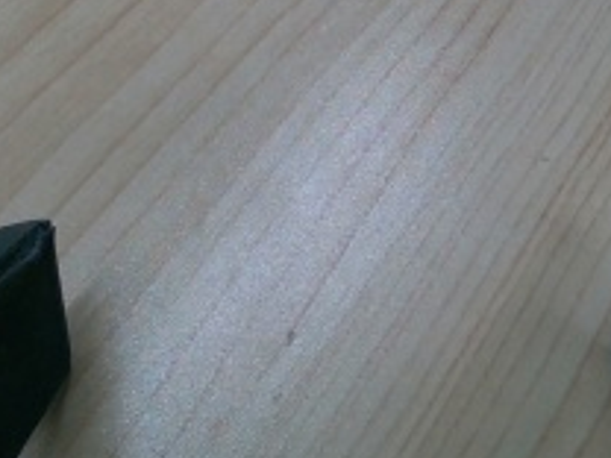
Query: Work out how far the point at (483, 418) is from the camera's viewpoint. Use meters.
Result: approximately 0.097 meters
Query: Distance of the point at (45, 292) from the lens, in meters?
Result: approximately 0.084 meters
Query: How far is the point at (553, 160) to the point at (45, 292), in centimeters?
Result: approximately 9.0 centimeters
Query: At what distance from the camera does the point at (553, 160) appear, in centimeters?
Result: approximately 11.8 centimeters
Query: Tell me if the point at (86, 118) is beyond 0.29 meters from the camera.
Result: no
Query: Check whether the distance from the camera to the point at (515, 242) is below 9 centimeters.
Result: no
